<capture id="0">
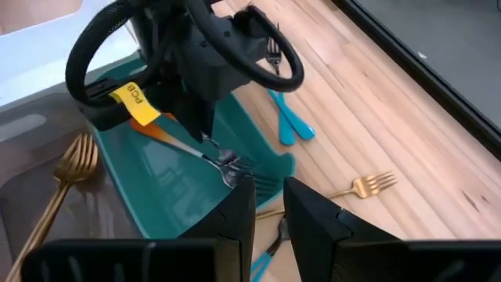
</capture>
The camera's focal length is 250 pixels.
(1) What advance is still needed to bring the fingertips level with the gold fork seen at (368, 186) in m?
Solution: around 0.174 meters
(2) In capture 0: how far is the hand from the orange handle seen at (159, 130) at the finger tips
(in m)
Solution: around 0.243 meters
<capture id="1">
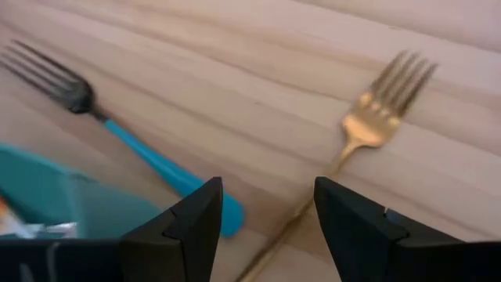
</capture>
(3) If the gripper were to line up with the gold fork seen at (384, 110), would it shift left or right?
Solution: right
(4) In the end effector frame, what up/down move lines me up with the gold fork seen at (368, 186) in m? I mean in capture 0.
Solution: 0.103 meters down
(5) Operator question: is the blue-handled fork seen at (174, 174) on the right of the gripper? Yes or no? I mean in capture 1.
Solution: no
